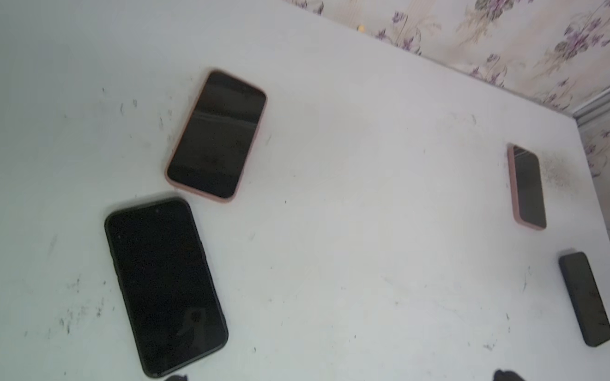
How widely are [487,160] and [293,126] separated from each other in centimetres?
36.5

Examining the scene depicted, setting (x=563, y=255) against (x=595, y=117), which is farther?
(x=595, y=117)

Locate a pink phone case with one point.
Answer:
(217, 135)

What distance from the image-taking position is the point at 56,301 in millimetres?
291

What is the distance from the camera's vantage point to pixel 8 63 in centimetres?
34.9

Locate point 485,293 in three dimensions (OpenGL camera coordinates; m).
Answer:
(0.274, -0.146, -0.432)

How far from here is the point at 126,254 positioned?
1.019 ft

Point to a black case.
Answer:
[164,286]

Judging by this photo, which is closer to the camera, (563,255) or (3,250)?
(3,250)

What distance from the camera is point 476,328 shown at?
406 millimetres

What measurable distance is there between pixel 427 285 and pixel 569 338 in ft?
0.981

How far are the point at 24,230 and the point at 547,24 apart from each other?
0.810m

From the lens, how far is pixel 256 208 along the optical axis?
37.3 centimetres

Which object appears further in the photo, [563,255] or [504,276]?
[563,255]

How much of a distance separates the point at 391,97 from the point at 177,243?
1.237 ft

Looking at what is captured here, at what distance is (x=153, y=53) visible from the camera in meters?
0.401

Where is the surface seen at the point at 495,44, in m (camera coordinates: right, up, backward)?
(0.377, 0.268, -0.589)

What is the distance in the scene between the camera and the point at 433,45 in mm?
592

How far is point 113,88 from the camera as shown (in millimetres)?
372
